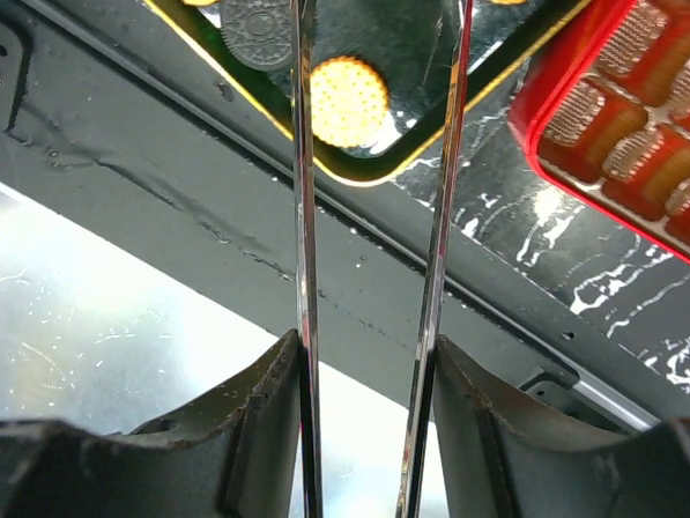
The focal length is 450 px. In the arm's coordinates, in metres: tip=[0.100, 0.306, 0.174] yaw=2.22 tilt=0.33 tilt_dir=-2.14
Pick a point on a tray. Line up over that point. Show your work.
Tray: at (645, 127)
Going straight down, the gripper lands at: (401, 177)
Error right in the picture ≈ 0.136 m
Error up in the picture ≈ 0.034 m
Picture right, in the arm's axes = (cos(yaw), sin(yaw)) = (cos(2.22), sin(2.22)) = (-0.605, 0.797)
Picture up, in the arm's axes = (-sin(yaw), cos(yaw)) = (-0.797, -0.605)
Move = error right × picture right + error up × picture up = 0.136 × (-0.605, 0.797) + 0.034 × (-0.797, -0.605) = (-0.109, 0.088) m
New position = tip + move = (0.100, 0.306) + (-0.109, 0.088) = (-0.009, 0.394) m
Length of the move = √((-0.109)² + 0.088²) = 0.140 m
Lined up to begin with (within 0.02 m)? 0.140 ≥ 0.02, so no
